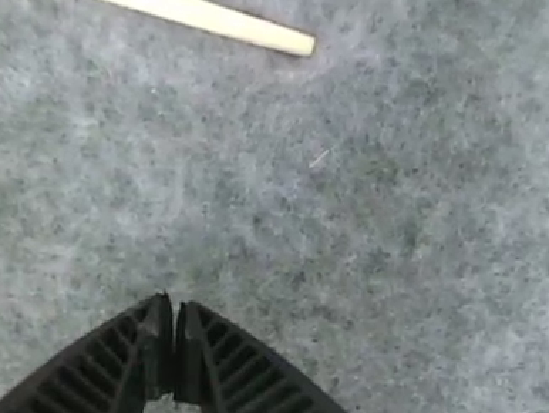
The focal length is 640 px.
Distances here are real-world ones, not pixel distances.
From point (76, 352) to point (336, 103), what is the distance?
0.241 feet

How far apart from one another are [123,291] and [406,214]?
0.063 m

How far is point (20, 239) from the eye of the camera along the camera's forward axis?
0.404 feet

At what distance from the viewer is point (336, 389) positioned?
0.477 feet

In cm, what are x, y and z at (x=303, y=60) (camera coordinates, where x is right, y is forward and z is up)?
(0.6, 13.6, 3.0)

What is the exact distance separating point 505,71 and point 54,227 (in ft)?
0.336

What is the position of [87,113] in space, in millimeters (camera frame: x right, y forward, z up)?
(-37, 125, 18)

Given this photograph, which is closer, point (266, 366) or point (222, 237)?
point (266, 366)

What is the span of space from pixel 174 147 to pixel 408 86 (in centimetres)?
5.2

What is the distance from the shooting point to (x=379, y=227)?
0.144 metres

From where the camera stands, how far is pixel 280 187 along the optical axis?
5.40 inches

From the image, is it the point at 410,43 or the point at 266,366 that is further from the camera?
the point at 410,43

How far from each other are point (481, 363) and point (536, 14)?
78 millimetres

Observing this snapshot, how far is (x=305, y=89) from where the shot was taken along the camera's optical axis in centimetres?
13.7

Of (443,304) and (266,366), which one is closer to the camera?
(266,366)

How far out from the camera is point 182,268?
133mm

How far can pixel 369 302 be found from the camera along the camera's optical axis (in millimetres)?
145

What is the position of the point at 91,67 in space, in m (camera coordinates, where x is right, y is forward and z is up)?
(-0.036, 0.125, 0.027)

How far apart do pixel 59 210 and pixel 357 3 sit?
7.5cm

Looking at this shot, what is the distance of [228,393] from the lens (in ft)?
0.333

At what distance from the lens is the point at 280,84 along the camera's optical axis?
13.5 cm
